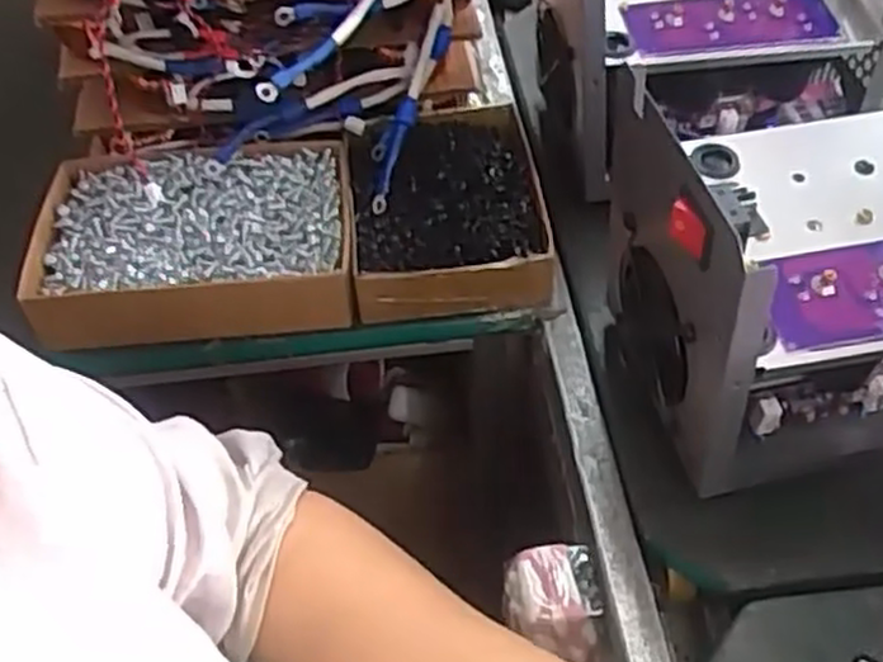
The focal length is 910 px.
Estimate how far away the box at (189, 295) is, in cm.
63.4
